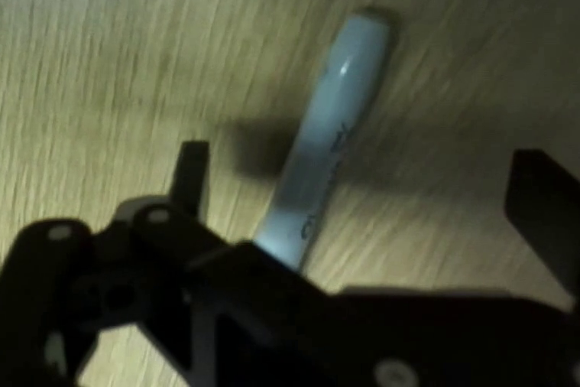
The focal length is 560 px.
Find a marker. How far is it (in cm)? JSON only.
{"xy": [325, 142], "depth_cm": 16.7}
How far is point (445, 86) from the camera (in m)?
0.164
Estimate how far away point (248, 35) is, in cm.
15.8
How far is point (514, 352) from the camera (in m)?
0.084
